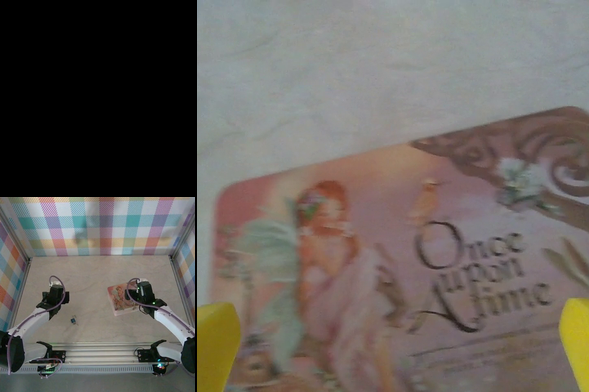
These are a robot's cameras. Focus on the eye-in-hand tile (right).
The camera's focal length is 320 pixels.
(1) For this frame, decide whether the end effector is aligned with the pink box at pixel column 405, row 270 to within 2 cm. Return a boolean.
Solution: False
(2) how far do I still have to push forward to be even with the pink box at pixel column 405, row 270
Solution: 69 mm
